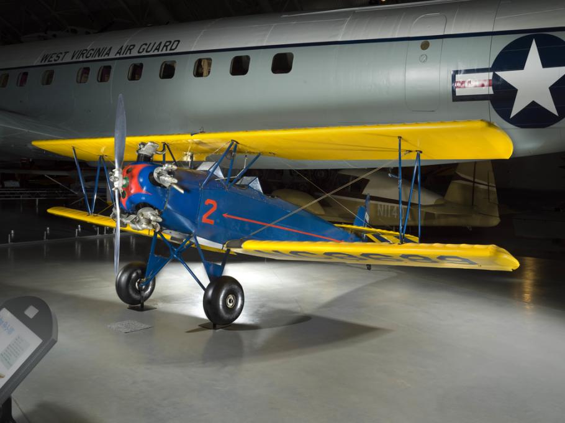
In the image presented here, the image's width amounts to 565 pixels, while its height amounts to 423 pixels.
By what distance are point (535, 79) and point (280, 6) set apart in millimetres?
13504

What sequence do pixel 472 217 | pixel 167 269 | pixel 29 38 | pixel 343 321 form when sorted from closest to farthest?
pixel 343 321 < pixel 167 269 < pixel 472 217 < pixel 29 38

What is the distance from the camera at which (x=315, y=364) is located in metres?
4.14

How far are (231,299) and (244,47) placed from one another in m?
4.69

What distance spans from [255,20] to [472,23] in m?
3.59

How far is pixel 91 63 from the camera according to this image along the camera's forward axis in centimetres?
978

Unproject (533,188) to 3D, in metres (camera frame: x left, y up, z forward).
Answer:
(-9.84, 0.89, 19.72)

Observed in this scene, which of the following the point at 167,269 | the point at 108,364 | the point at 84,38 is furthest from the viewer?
the point at 84,38

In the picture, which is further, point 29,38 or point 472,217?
point 29,38

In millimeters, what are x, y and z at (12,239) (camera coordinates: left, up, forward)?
(5527, -565, 10266)

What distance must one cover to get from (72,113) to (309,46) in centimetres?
515

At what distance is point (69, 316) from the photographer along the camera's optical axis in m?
5.35

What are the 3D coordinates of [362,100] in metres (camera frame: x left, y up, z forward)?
(-1.16, 1.60, 7.24)

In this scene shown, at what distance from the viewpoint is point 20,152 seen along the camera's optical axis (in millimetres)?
11094

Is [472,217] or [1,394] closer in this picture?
[1,394]

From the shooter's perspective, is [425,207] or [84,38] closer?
[84,38]

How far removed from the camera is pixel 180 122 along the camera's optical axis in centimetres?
876

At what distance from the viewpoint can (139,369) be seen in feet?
13.0

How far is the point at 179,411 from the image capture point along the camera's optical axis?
3.23m

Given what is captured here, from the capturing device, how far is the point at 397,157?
6.29 meters

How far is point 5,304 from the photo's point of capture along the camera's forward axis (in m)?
2.47

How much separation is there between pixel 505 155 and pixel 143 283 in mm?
4276

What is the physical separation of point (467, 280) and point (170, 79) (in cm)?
598
